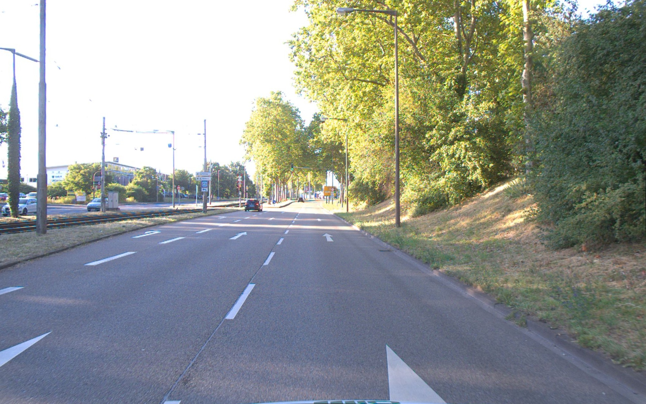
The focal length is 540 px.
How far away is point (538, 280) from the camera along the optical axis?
9246 millimetres

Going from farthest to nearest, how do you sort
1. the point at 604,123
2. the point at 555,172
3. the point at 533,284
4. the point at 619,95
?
1. the point at 555,172
2. the point at 604,123
3. the point at 619,95
4. the point at 533,284

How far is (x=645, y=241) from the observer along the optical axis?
10.1 metres

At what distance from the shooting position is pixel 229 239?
21125 millimetres

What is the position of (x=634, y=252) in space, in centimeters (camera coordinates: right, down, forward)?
(555, 92, 987)

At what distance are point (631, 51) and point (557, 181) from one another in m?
2.86

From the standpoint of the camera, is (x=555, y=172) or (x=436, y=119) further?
(x=436, y=119)

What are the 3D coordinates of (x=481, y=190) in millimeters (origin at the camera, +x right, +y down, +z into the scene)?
(7786, -403, 27555)

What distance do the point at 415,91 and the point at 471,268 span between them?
19262mm

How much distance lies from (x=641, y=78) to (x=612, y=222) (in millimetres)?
2770

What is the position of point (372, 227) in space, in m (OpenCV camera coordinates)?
(2.27, 1.40, 27.89)

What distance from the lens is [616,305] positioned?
7.02 m

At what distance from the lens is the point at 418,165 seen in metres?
30.6

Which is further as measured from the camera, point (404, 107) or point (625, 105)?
point (404, 107)

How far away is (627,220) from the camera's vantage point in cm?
1089

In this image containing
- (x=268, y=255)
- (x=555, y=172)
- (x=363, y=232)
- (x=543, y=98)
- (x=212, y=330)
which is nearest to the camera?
(x=212, y=330)

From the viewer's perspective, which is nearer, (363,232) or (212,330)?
(212,330)

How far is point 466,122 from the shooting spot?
90.1 feet

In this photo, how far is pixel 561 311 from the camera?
6870mm

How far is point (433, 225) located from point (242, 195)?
179ft

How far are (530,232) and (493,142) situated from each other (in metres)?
13.1

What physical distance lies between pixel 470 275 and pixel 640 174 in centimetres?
341

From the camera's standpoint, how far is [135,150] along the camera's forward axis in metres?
48.6
